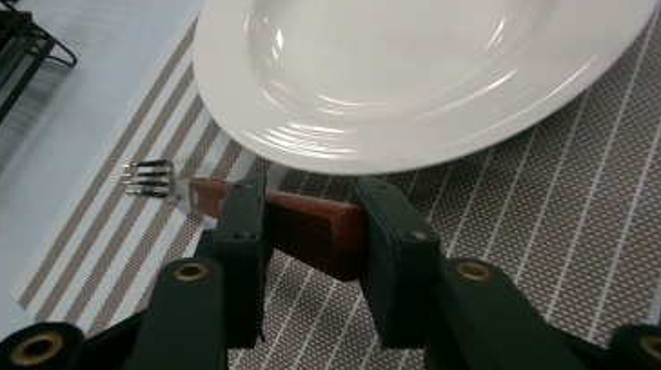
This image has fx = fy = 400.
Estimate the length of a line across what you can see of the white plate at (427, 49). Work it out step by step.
Physical size ≈ 18.0 cm
Edges: (195, 70), (607, 70)
Size in the image = 607 - 195 = 412 px
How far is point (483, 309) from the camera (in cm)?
6.2
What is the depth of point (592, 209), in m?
0.149
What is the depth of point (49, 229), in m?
0.272
